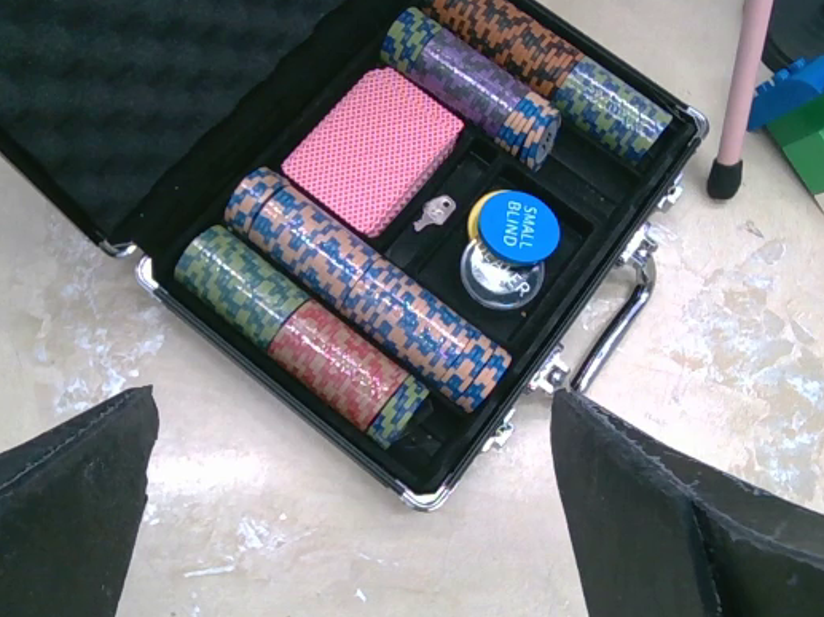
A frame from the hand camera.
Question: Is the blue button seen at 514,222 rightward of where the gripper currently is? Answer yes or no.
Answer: yes

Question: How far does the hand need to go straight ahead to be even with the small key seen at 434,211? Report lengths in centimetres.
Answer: roughly 23.9 centimetres

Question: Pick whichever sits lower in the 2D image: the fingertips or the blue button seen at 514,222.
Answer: the fingertips

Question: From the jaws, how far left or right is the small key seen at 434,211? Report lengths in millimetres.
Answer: right by 36 millimetres

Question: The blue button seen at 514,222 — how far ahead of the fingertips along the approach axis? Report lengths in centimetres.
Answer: roughly 22.2 centimetres

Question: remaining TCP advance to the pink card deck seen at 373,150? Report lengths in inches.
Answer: roughly 10.1 inches

